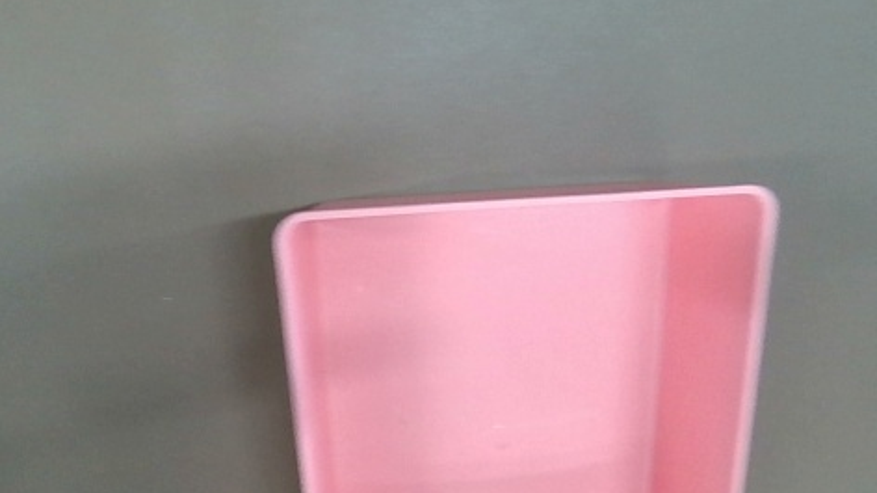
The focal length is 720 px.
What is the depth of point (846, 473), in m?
0.52
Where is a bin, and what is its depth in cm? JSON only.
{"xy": [513, 410], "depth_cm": 48.2}
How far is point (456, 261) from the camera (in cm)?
44.5
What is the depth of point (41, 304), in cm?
43.6
